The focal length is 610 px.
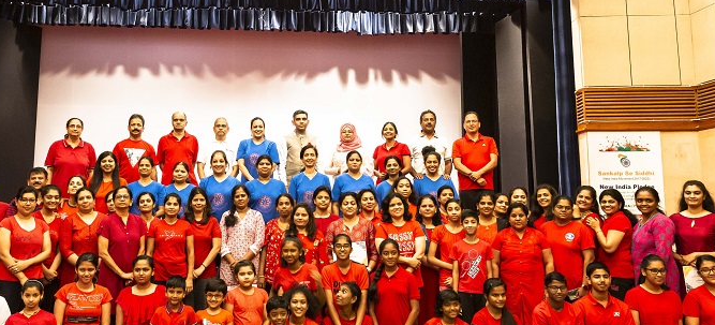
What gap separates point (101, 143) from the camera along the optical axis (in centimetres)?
885

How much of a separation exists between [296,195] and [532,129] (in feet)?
12.4

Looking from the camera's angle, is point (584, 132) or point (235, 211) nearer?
point (235, 211)

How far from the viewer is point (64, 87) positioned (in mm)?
8823

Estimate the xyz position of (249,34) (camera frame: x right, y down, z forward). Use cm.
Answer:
(-171, -201, 941)

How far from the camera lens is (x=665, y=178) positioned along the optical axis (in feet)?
23.6

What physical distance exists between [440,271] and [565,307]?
3.08 ft

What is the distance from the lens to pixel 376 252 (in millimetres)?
4825

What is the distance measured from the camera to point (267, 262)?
4805mm

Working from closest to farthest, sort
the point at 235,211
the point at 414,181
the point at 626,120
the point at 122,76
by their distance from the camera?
the point at 235,211 < the point at 414,181 < the point at 626,120 < the point at 122,76

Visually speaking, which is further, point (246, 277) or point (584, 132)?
point (584, 132)

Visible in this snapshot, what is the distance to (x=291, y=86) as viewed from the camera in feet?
30.9

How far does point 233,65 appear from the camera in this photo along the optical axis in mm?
9325

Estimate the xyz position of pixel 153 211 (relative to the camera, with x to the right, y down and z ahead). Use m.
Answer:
(-1.73, 0.42, 5.00)

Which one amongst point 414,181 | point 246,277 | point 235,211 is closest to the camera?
point 246,277

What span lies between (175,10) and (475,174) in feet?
16.5

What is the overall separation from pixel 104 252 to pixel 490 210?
9.93 feet

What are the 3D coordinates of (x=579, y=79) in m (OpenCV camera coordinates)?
(2.60, -0.97, 7.42)

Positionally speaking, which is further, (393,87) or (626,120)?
(393,87)

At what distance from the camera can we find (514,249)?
4597 millimetres

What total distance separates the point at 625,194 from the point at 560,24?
2.20 meters

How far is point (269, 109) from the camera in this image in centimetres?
934

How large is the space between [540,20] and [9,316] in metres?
7.05
